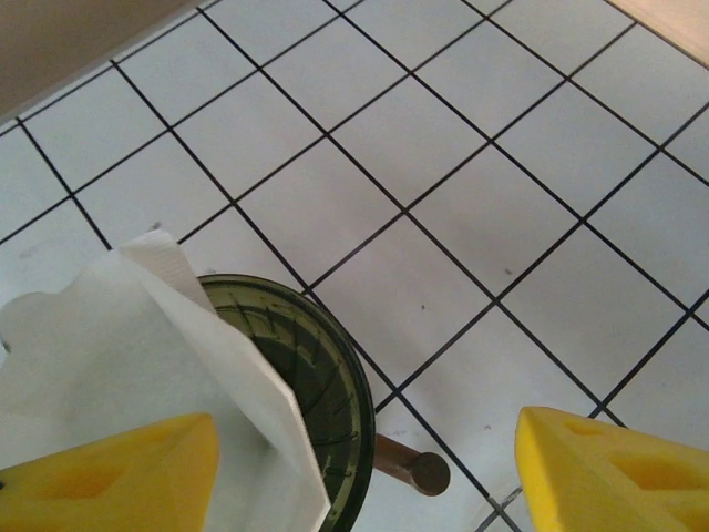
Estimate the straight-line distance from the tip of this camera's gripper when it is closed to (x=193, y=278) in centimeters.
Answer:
8.2

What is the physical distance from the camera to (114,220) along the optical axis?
0.360m

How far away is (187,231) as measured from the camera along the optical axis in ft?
1.162

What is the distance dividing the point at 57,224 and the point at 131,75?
0.158 m

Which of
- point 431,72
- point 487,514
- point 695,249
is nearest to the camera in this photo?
point 487,514

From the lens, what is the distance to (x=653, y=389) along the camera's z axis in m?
0.302

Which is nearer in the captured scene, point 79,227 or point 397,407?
point 397,407

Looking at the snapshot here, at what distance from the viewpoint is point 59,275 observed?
34.5cm

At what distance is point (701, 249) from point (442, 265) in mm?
200

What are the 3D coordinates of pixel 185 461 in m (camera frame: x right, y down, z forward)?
(-0.031, 0.035, 0.079)

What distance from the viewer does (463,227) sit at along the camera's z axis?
34.7 cm

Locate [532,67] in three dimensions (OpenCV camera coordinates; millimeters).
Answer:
(163, -186, 396)

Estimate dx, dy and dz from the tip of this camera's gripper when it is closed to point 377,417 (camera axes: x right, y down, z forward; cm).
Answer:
(1.4, 6.7, 20.9)

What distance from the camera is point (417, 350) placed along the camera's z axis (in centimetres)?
31.7

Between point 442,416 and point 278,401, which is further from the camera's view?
point 442,416

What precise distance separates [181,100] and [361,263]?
0.755 feet

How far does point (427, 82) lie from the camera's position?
1.296 feet

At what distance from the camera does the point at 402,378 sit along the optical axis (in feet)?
1.018

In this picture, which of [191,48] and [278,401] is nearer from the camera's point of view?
[278,401]

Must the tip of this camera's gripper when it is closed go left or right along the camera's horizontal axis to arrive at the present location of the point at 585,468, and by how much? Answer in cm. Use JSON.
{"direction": "right", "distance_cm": 3.3}

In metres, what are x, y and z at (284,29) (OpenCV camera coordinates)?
(-0.068, -0.234, 0.422)

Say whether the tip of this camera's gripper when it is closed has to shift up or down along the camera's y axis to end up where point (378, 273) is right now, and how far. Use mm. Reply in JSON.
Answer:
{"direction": "up", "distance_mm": 32}

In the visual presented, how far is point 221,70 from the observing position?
1.340 ft

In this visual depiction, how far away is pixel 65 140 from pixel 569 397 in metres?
0.465

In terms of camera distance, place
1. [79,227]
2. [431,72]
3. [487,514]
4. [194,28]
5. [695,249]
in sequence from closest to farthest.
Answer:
[487,514] → [695,249] → [79,227] → [431,72] → [194,28]

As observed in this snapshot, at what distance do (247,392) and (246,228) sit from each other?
247 mm

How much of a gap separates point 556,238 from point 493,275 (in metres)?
0.060
